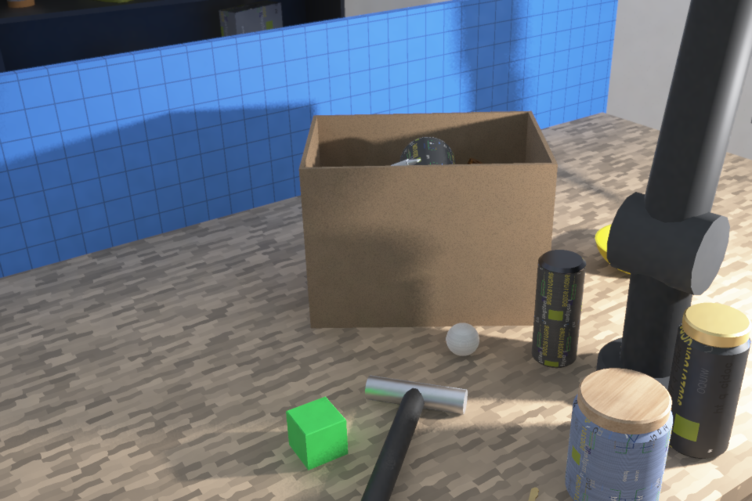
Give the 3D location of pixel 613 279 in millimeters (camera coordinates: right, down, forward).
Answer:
(333, 40, 1150)

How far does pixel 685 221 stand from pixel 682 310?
0.338 ft

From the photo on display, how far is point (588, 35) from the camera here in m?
1.694

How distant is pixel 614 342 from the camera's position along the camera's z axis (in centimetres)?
94.9

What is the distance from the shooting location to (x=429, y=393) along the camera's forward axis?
2.924ft

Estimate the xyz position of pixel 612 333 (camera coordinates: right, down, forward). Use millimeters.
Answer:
(296, 104, 1029)

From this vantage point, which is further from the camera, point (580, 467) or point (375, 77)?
point (375, 77)

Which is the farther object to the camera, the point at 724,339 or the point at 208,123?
the point at 208,123

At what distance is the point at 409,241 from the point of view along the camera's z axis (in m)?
0.997

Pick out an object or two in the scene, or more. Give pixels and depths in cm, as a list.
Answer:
- jar [618,437]: 70.8 cm
- cube [317,433]: 80.9 cm

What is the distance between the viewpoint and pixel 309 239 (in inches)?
39.31

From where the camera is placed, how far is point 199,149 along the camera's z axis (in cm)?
130.2

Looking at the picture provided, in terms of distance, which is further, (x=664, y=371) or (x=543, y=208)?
(x=543, y=208)

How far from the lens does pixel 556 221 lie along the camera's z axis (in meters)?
1.321

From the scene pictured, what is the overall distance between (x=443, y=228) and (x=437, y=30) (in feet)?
2.003

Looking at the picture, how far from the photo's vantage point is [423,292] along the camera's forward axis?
103.0 cm

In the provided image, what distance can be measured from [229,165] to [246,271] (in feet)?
0.746

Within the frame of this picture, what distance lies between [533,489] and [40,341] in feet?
2.113
